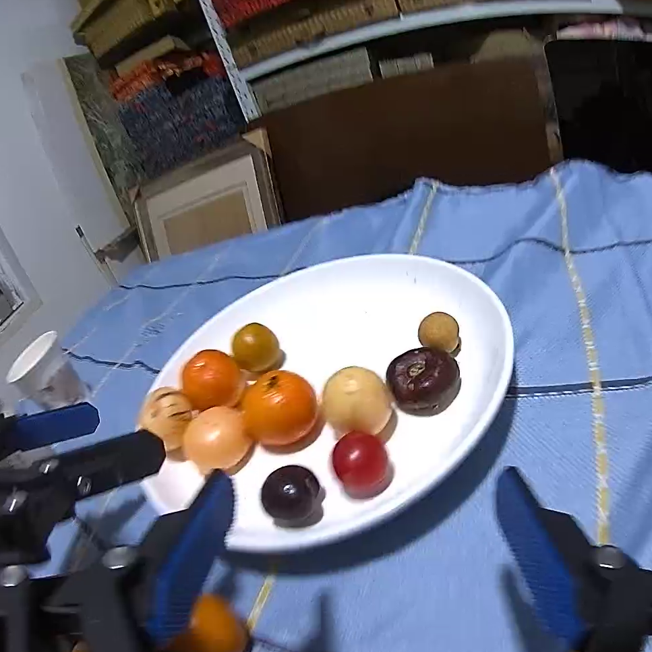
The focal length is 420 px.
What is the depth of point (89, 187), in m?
1.218
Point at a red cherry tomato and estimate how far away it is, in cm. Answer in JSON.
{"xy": [358, 458], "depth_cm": 19.2}
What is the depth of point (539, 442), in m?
0.206
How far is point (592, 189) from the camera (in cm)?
37.7
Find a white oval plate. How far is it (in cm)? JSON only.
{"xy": [347, 311], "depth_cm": 33.7}
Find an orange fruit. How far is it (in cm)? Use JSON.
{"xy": [212, 381], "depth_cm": 26.3}
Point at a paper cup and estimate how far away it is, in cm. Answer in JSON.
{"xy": [44, 375], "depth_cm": 31.7}
